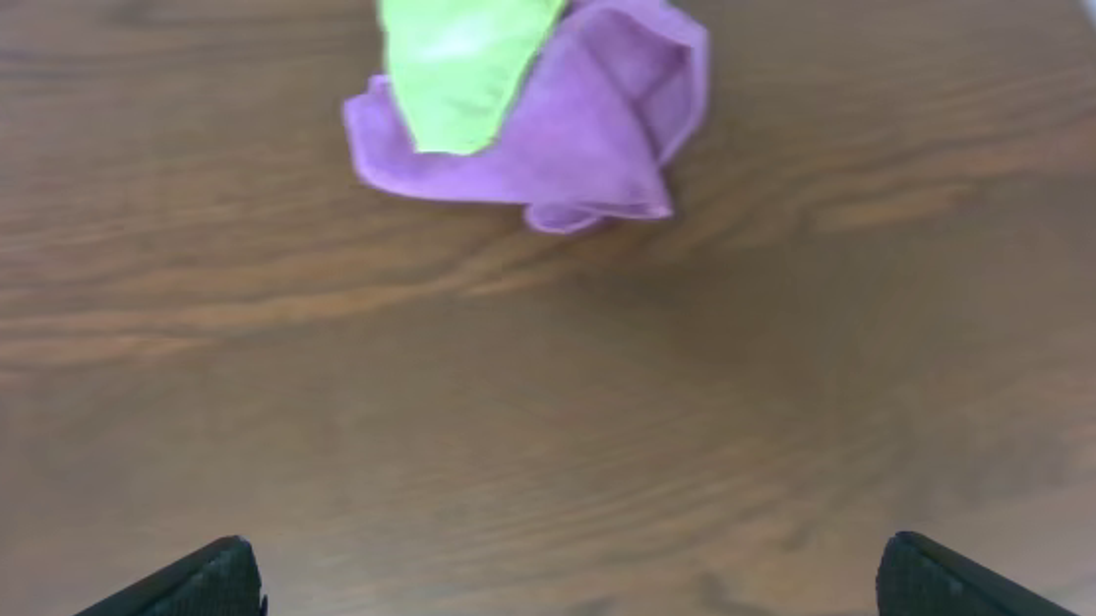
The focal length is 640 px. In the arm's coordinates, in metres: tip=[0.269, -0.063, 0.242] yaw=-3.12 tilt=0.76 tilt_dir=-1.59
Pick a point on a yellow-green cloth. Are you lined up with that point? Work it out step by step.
Yellow-green cloth: pixel (461, 42)
Going straight down, the gripper lands at: (540, 576)
Gap right in the picture ≈ -0.055 m
Gap up in the picture ≈ 0.306 m
Picture right, in the arm's axes = (cos(yaw), sin(yaw)) = (cos(-3.12), sin(-3.12)) = (-1.000, -0.022)
Picture up, in the arm's axes = (-sin(yaw), cos(yaw)) = (0.022, -1.000)
Move = gap right · picture right + gap up · picture up = -0.055 · (-1.000, -0.022) + 0.306 · (0.022, -1.000) = (0.062, -0.305) m
Target = tip + move = (0.269, -0.063) + (0.062, -0.305) = (0.331, -0.368) m
Distance to move = √(0.062² + (-0.305)²) = 0.311 m
Lined up (within 0.02 m)? 0.311 ≥ 0.02, so no
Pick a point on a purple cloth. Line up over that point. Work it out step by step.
Purple cloth: pixel (601, 121)
Going straight down, the gripper lands at: (540, 576)
Gap right in the picture ≈ 0.028 m
Gap up in the picture ≈ 0.238 m
Picture right, in the arm's axes = (cos(yaw), sin(yaw)) = (cos(-3.12), sin(-3.12)) = (-1.000, -0.022)
Picture up, in the arm's axes = (-sin(yaw), cos(yaw)) = (0.022, -1.000)
Move = gap right · picture right + gap up · picture up = 0.028 · (-1.000, -0.022) + 0.238 · (0.022, -1.000) = (-0.023, -0.239) m
Target = tip + move = (0.269, -0.063) + (-0.023, -0.239) = (0.246, -0.302) m
Distance to move = √((-0.023)² + (-0.239)²) = 0.240 m
Lined up before the move (within 0.02 m)? 0.240 ≥ 0.02, so no
